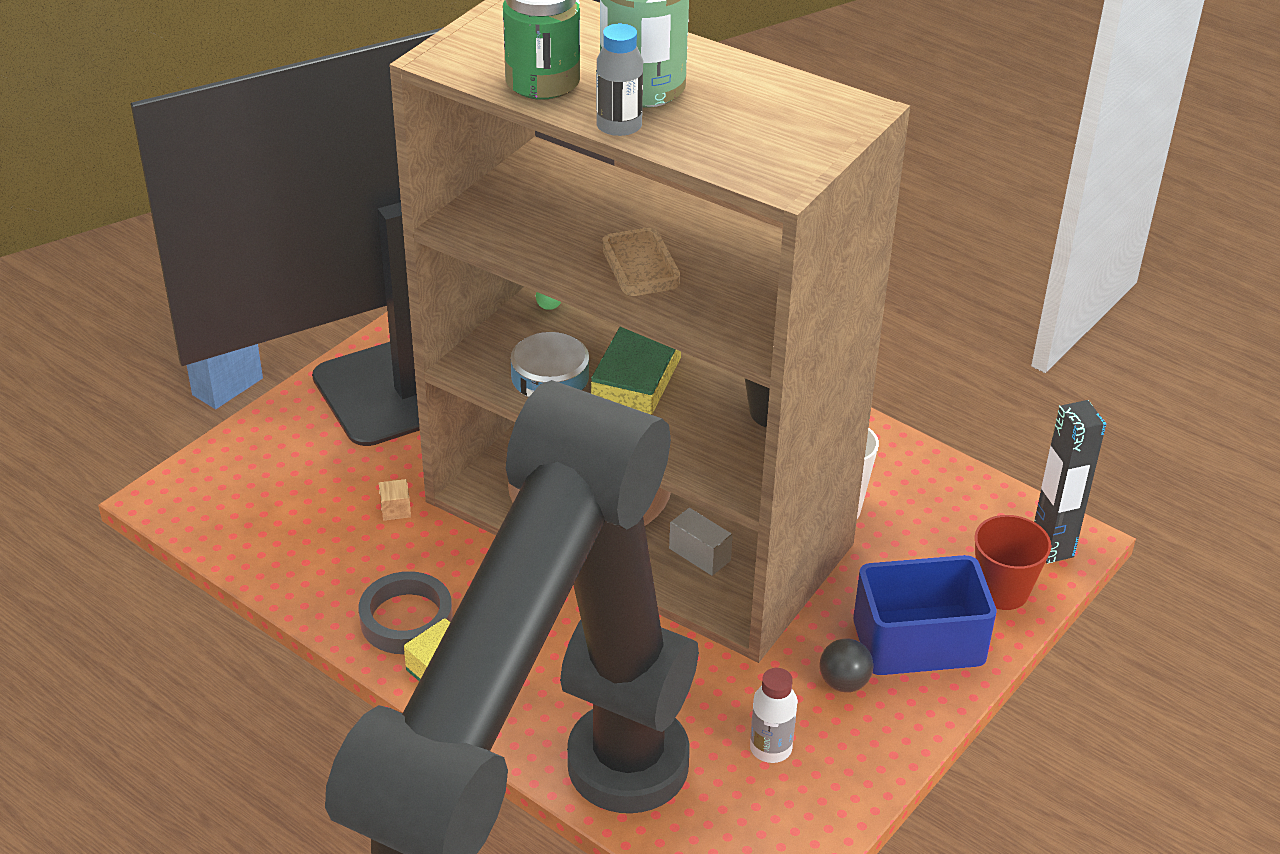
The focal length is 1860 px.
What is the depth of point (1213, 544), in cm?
337.6
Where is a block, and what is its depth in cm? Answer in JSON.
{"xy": [394, 499], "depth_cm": 213.6}
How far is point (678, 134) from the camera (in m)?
1.711
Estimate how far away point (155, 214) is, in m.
2.006
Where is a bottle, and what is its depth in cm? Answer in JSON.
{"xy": [773, 717], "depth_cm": 185.2}
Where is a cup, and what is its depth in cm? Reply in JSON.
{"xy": [1011, 557], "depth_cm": 209.1}
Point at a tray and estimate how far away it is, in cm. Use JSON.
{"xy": [640, 261], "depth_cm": 187.7}
